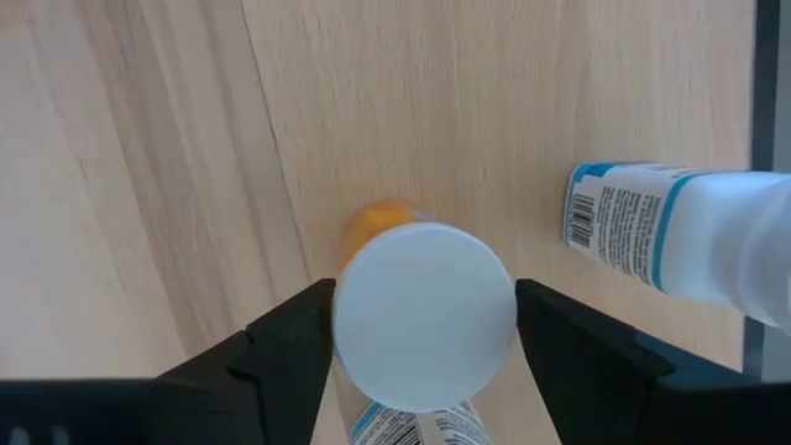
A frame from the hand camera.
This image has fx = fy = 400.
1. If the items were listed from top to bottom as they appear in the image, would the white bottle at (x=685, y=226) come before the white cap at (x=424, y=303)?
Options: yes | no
yes
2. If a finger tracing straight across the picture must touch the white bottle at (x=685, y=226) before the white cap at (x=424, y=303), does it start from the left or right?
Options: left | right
right
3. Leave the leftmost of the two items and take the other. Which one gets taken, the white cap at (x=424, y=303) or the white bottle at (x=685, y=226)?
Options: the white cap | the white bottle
the white bottle
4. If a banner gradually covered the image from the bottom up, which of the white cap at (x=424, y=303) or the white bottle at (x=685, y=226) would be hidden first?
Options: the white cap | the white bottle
the white cap
